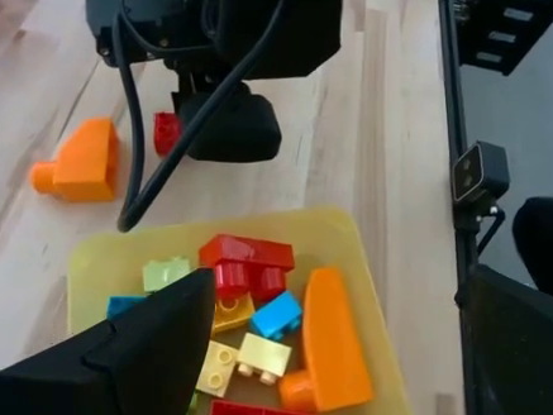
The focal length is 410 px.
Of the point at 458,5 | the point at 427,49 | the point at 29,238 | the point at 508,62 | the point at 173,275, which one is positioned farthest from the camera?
the point at 508,62

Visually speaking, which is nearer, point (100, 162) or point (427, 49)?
point (100, 162)

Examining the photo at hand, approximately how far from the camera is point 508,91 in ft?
5.602

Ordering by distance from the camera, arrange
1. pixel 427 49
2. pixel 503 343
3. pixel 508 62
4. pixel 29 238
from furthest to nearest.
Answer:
pixel 508 62, pixel 427 49, pixel 29 238, pixel 503 343

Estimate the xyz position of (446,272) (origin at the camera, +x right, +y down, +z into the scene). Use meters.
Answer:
(0.148, 0.057, 0.348)

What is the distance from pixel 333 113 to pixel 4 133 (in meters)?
0.299

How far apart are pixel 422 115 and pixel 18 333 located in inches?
16.02

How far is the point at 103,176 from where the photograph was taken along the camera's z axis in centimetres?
32.2

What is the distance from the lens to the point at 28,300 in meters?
0.305

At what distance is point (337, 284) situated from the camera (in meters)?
0.295

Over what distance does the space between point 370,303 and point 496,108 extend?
5.530 feet

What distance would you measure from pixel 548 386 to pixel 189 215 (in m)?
0.305

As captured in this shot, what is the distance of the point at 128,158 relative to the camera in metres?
0.368

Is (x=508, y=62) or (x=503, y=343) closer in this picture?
(x=503, y=343)

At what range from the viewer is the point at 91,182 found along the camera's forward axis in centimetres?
32.1

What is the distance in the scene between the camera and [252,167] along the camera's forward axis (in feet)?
1.236

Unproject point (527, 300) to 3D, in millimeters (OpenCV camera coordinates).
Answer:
(51, 19, 80)

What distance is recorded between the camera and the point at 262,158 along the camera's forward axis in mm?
283

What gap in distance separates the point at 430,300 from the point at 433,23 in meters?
0.359

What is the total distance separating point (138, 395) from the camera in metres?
0.069

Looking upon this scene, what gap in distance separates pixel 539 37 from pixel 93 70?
0.678m

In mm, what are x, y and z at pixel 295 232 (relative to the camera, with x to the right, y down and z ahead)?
(15, 19, 312)

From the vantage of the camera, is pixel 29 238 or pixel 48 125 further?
pixel 48 125
